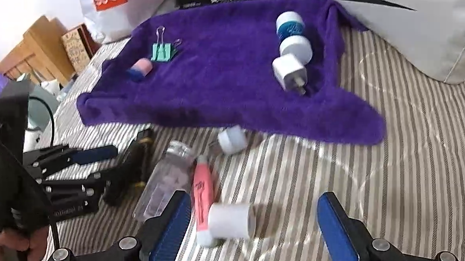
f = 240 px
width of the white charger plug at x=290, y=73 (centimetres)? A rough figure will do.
3cm
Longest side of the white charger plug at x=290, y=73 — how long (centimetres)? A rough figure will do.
5cm
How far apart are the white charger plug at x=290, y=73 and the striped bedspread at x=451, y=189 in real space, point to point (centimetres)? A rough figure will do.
19cm
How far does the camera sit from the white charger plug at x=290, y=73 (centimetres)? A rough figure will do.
23cm
